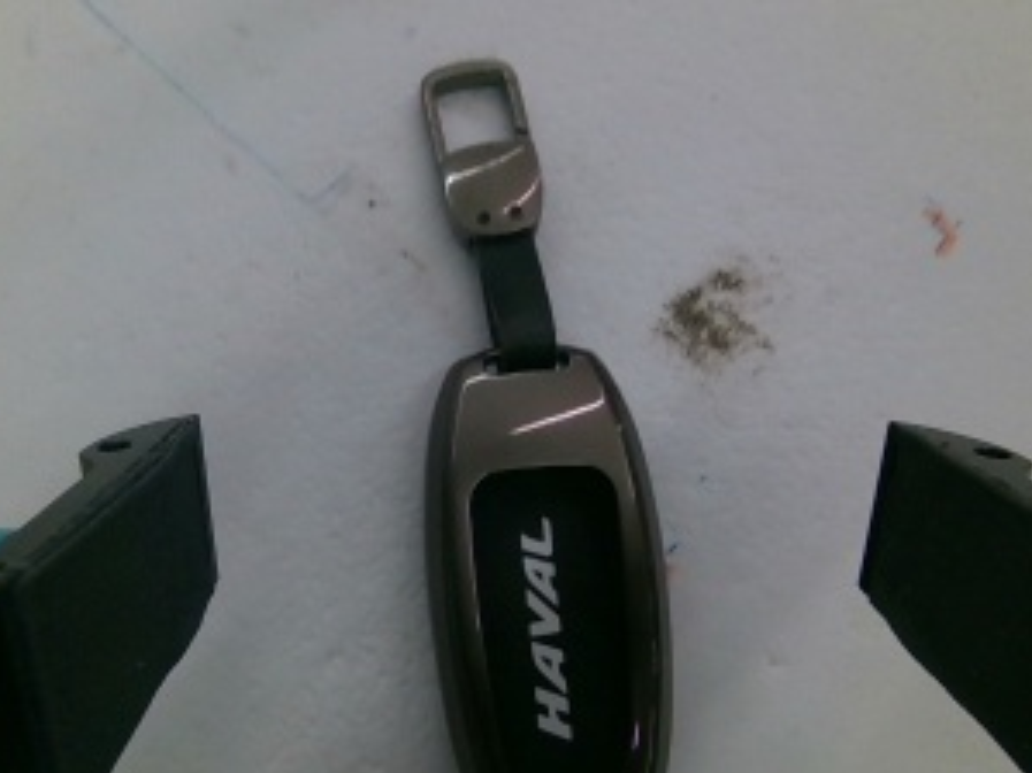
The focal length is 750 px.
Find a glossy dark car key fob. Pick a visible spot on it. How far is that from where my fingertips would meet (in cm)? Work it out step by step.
Where the fingertips would meet: at (526, 464), depth ~ 11.4 cm
Glossy dark car key fob: at (547, 581), depth ~ 13.3 cm
Ahead = object depth - fingertip depth = 13.3 - 11.4 = 1.9 cm
Right of the fingertips ~ 0.5 cm
Down from the fingertips ~ 2.2 cm
Straight-line distance = sqrt(ahead**2 + right**2 + down**2) = sqrt(1.9**2 + 0.5**2 + 2.2**2) = 2.9 cm
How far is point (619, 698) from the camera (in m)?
0.129
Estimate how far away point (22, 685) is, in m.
0.060
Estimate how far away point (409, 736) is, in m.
0.140
